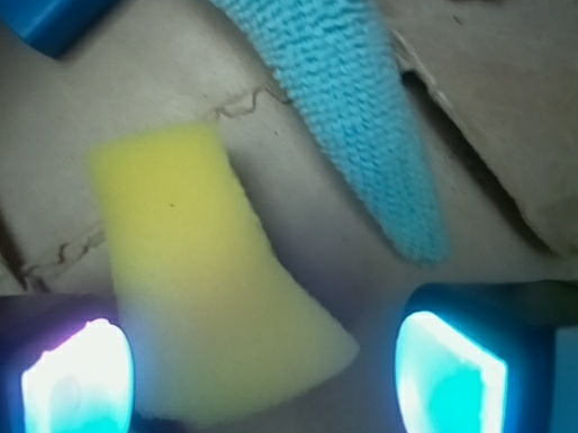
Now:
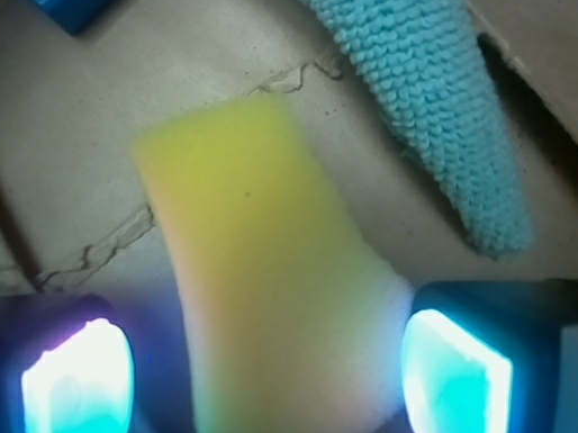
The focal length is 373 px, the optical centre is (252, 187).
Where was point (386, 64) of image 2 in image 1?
[312, 103]
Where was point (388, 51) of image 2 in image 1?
[314, 92]
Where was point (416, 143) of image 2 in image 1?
[340, 168]
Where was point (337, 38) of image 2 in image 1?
[275, 77]
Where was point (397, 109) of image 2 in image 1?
[323, 140]
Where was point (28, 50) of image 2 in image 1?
[14, 70]
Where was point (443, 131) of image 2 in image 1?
[361, 160]
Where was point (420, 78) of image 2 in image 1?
[340, 115]
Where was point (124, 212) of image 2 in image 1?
[96, 216]
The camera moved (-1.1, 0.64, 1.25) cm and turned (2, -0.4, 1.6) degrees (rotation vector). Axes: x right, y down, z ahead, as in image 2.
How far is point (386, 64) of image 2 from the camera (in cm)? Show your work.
Same point in image 1: (312, 103)
Lens distortion: small
Without the rotation = (312, 103) rotated by (-2, 0.4, -1.6) degrees = (312, 115)
Shift in x = 312 - 386 = -74 px
Pixels from centre = 312 - 252 = 60 px
Depth = (focal length * move right - pixels from centre * move ahead) / shift = (373 * (-1.1) - 60 * 1.25) / (-74) = (-410.3 - 75) / (-74) = -485.3 / (-74) = 6.6 cm
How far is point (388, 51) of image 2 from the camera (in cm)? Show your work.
Same point in image 1: (314, 92)
Lens distortion: small
Without the rotation = (314, 92) rotated by (-2, 0.4, -1.6) degrees = (314, 104)
Shift in x = 314 - 388 = -74 px
Pixels from centre = 314 - 252 = 62 px
Depth = (focal length * move right - pixels from centre * move ahead) / shift = (373 * (-1.1) - 62 * 1.25) / (-74) = (-410.3 - 77.5) / (-74) = -487.8 / (-74) = 6.6 cm
